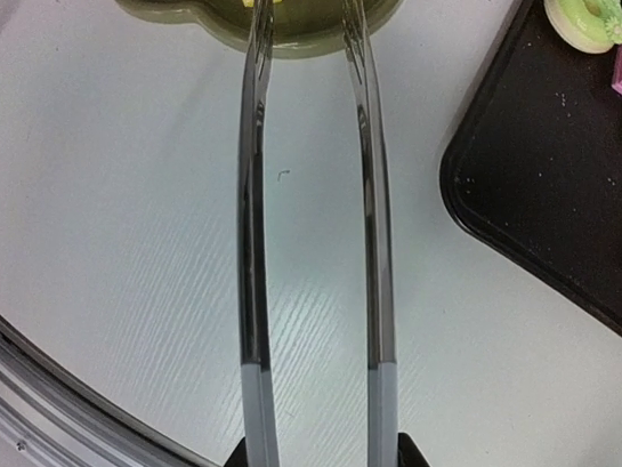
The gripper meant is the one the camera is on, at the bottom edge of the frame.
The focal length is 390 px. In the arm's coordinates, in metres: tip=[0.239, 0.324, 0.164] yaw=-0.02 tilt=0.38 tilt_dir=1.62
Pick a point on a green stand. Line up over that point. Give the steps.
Green stand: pixel (177, 5)
Where the gripper would land: (332, 312)
Gap right in the image ≈ -0.106 m
Gap up in the image ≈ 0.218 m
Image right, in the arm's axes = (cos(yaw), sin(yaw)) = (cos(-0.02), sin(-0.02)) = (1.000, -0.020)
Image up, in the arm's axes = (-sin(yaw), cos(yaw)) = (0.020, 1.000)
Move = gap right × image right + gap up × image up = -0.106 × (1.000, -0.020) + 0.218 × (0.020, 1.000) = (-0.102, 0.220) m
Goal = tip + move = (0.239, 0.324) + (-0.102, 0.220) = (0.137, 0.544) m
Length of the move = √((-0.102)² + 0.220²) = 0.242 m
Lined up before the move (within 0.02 m)? 0.242 ≥ 0.02, so no
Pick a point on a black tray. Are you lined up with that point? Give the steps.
Black tray: pixel (542, 174)
Where the gripper would land: (332, 312)
Gap right in the image ≈ 0.150 m
Gap up in the image ≈ 0.094 m
Image right, in the arm's axes = (cos(yaw), sin(yaw)) = (cos(-0.02), sin(-0.02)) = (1.000, -0.020)
Image up, in the arm's axes = (-sin(yaw), cos(yaw)) = (0.020, 1.000)
Move = gap right × image right + gap up × image up = 0.150 × (1.000, -0.020) + 0.094 × (0.020, 1.000) = (0.152, 0.091) m
Goal = tip + move = (0.239, 0.324) + (0.152, 0.091) = (0.391, 0.415) m
Length of the move = √(0.152² + 0.091²) = 0.177 m
Lined up (within 0.02 m)? 0.177 ≥ 0.02, so no
